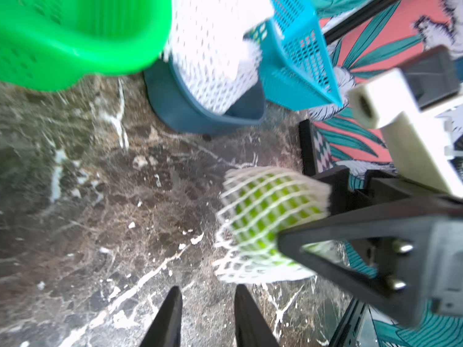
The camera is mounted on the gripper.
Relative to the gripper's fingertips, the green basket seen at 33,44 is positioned 69 millimetres to the left, 96 millimetres up and 33 millimetres forward.
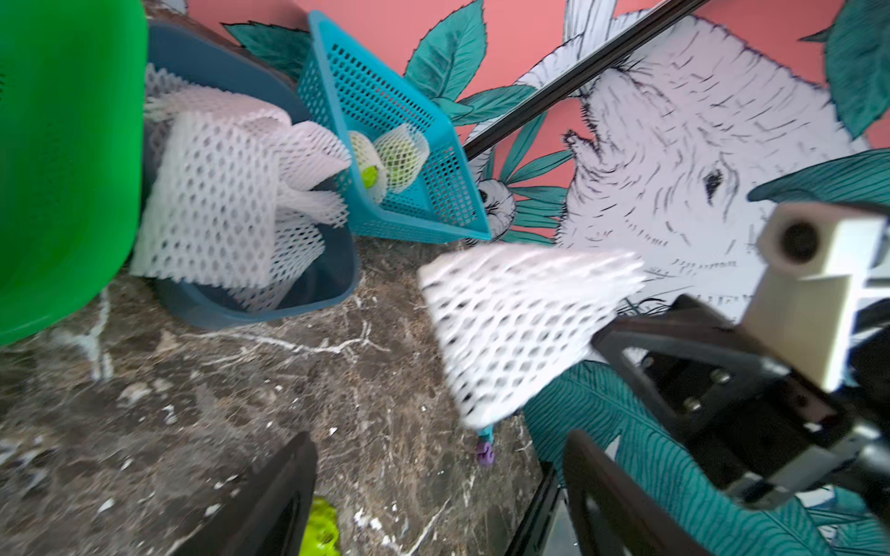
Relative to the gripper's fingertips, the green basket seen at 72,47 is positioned 246 millimetres to the left, 119 millimetres up and 188 millimetres forward.
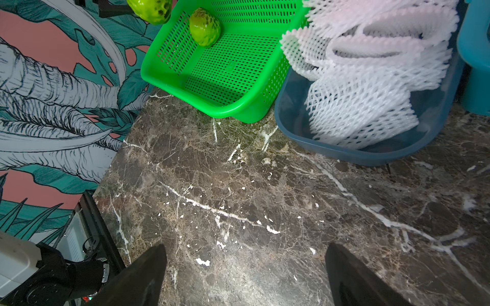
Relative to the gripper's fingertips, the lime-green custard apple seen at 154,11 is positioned 148 millimetres to the left, 163 millimetres up and 287 millimetres forward.
